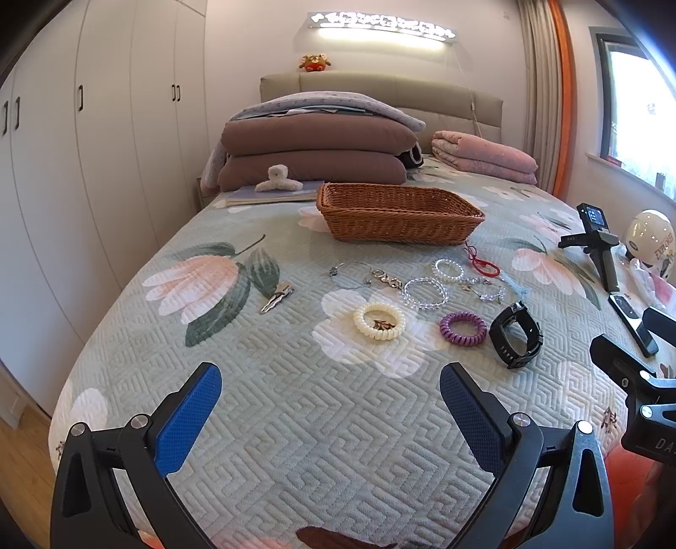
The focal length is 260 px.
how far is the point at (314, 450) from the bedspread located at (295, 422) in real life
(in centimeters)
2.8 cm.
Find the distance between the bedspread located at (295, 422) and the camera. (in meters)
0.185 m.
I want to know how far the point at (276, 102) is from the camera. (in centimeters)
73.5 cm.
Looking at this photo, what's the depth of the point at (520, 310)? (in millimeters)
227 mm.
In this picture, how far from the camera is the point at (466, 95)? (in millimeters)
1393 mm.
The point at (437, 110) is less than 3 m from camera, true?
Yes.
